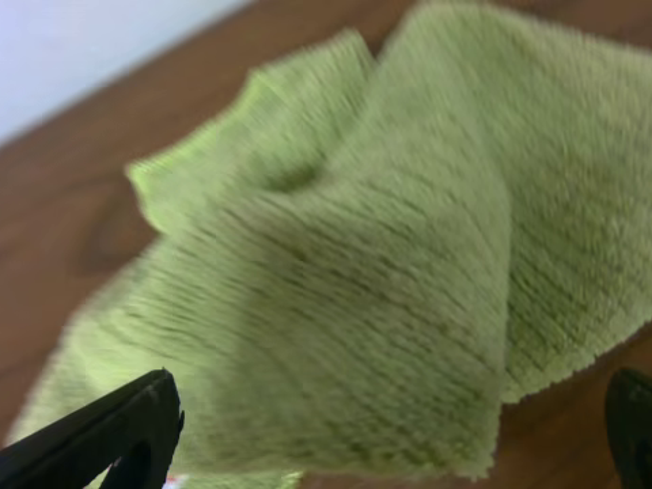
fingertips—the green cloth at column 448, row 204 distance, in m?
Approximately 0.052 m.
